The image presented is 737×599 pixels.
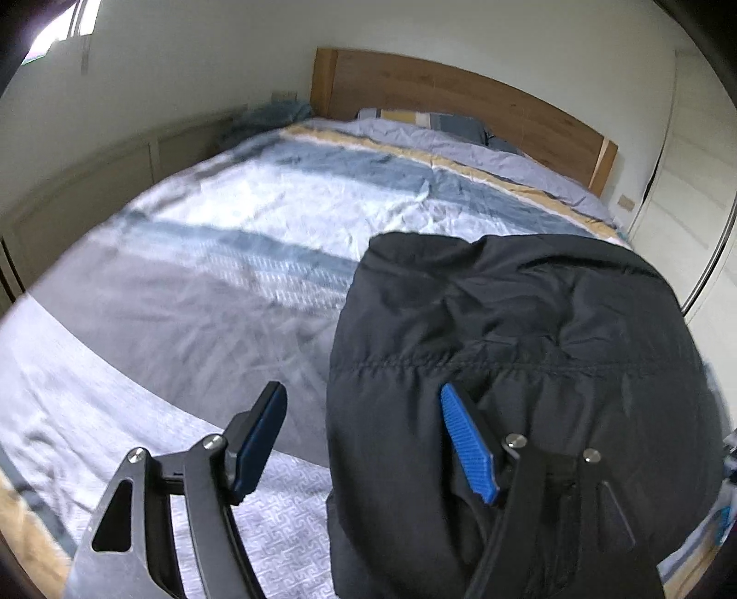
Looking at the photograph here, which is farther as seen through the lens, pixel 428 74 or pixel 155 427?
pixel 428 74

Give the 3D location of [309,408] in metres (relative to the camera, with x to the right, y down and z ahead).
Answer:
(-0.043, 0.076, 0.209)

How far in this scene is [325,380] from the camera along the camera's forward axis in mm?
230

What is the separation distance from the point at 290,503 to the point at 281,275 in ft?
0.79

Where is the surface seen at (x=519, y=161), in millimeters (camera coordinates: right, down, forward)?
(711, -689, 1039)

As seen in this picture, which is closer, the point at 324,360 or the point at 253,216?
the point at 324,360

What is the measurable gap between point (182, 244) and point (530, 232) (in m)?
0.72

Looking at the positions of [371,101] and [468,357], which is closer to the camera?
[468,357]

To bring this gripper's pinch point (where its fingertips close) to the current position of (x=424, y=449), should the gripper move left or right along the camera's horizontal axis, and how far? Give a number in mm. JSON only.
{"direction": "right", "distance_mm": 25}

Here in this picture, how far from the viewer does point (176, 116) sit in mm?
838

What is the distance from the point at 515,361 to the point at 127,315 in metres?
0.34

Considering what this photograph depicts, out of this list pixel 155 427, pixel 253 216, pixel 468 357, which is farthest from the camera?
pixel 253 216

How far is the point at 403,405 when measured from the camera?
124 millimetres

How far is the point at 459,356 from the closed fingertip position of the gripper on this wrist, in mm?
51

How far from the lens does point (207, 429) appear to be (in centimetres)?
17.5

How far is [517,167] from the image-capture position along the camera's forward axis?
1030mm

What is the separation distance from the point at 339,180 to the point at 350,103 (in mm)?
1052

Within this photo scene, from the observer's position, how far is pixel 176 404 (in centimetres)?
18.0

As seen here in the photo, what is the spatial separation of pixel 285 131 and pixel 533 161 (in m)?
1.19

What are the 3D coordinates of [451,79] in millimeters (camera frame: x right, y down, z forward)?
(449, -1202, 1065)

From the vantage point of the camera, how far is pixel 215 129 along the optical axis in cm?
114.6

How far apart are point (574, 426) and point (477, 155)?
1270 mm

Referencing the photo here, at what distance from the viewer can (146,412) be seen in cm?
16.6

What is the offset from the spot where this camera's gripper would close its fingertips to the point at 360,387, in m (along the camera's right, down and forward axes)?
(-0.002, 0.002, 0.004)

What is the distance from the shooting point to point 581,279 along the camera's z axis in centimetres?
17.3

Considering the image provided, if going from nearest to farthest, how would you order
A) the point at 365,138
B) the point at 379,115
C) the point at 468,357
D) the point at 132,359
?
the point at 468,357
the point at 132,359
the point at 365,138
the point at 379,115

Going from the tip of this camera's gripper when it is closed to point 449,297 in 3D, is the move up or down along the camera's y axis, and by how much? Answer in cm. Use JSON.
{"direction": "up", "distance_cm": 4.3}
